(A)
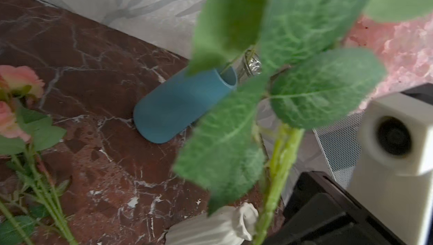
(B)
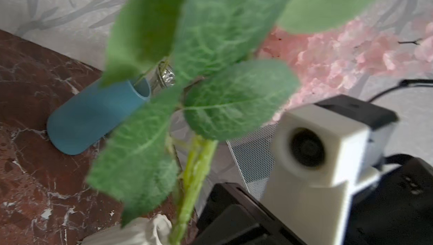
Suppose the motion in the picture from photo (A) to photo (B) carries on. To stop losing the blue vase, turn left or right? left
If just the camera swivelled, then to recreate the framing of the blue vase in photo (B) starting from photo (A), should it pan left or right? right
